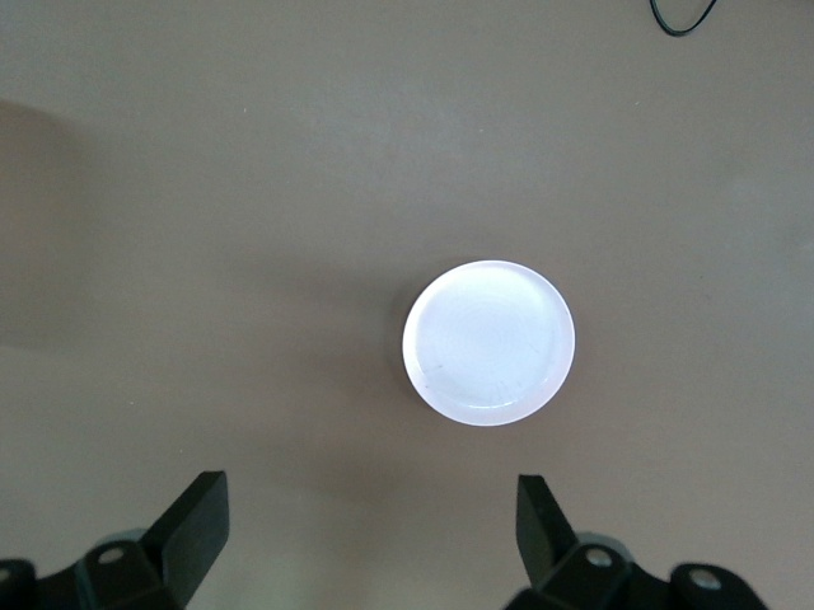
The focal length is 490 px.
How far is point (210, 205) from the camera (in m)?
0.52
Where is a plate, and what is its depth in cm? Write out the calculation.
Position in the image: (487, 346)
Edge pixels: (402, 343), (574, 343)
Apparent span = 574 - 402 = 172 px
Actual span ≈ 18.5 cm
Depth = focal length × actual span / apparent span = 490 × 18.5 / 172 = 52.7 cm
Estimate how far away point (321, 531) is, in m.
0.60
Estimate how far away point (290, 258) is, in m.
0.53
